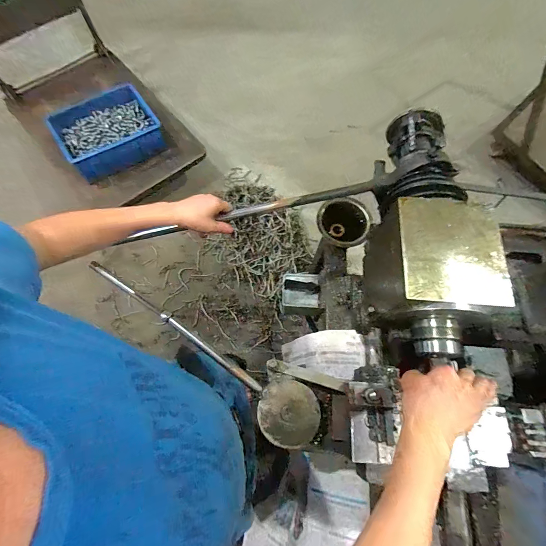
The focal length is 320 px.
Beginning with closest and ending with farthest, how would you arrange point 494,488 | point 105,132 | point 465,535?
point 465,535 → point 494,488 → point 105,132

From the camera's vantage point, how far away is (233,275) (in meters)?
1.523

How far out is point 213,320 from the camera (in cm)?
147.0

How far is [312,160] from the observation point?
2172 mm

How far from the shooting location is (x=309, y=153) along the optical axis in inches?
84.01

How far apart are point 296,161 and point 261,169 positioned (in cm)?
51.4

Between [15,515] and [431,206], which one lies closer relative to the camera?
[15,515]

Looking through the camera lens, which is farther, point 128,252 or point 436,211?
point 128,252

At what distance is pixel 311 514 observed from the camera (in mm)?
623

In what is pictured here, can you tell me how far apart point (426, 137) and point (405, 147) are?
1.63 inches

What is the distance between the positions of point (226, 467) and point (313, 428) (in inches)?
7.29

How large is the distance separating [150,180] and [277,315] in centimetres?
93.7

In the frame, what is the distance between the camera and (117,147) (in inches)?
53.96

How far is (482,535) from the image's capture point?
0.601 metres

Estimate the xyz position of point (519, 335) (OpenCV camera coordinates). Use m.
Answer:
(0.497, 0.126, 0.640)

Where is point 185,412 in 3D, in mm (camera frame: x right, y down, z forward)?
(-94, 151, 343)

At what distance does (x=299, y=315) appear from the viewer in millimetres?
1457

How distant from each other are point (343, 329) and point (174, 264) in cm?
105.6

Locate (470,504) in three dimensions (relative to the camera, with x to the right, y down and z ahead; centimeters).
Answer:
(39.4, 46.3, 63.4)

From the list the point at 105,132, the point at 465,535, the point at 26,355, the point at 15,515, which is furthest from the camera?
the point at 105,132

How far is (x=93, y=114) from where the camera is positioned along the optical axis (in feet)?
4.607

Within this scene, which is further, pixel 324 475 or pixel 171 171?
pixel 171 171

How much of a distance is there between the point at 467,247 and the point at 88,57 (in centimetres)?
212.1
